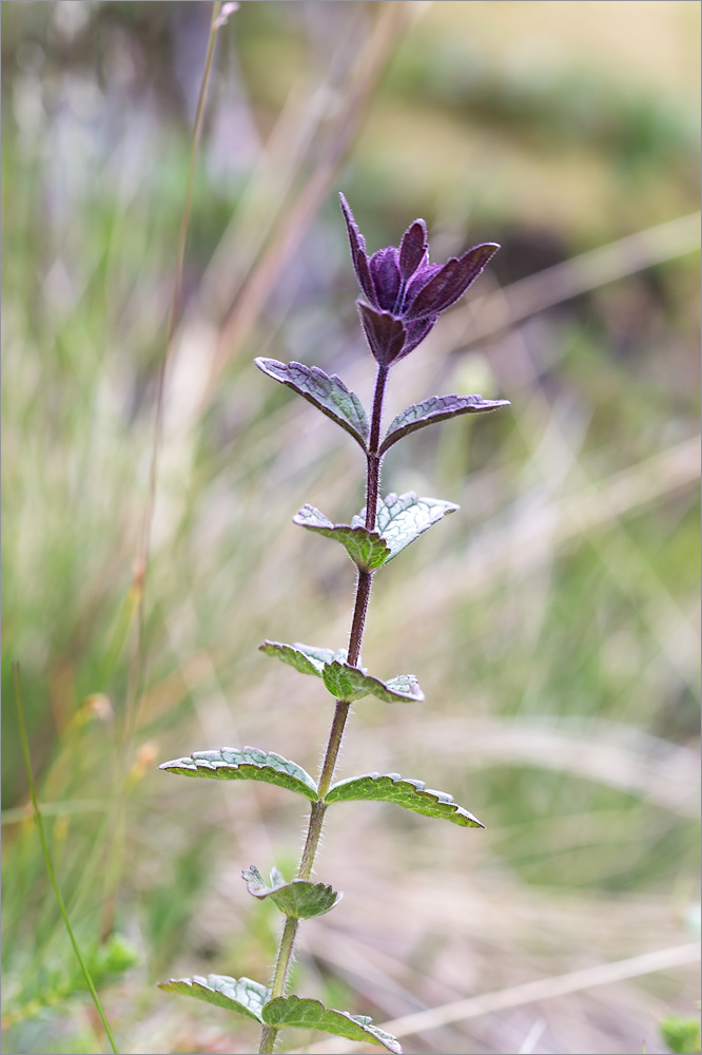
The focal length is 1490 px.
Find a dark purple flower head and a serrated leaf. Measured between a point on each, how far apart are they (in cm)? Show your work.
Dark purple flower head: at (407, 287), depth ≈ 20.6 cm
Serrated leaf: at (403, 797), depth ≈ 21.0 cm
Gap across the image ≈ 7.1 cm
Depth gap = 21.0 - 20.6 = 0.4 cm
Distance = sqrt(gap across the image^2 + depth gap^2) = sqrt(7.1^2 + 0.4^2) = 7.1 cm
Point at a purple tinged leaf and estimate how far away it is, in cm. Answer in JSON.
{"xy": [245, 768], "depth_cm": 20.3}
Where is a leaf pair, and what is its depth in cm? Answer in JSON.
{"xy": [308, 785], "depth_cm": 21.3}
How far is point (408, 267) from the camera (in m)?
0.208
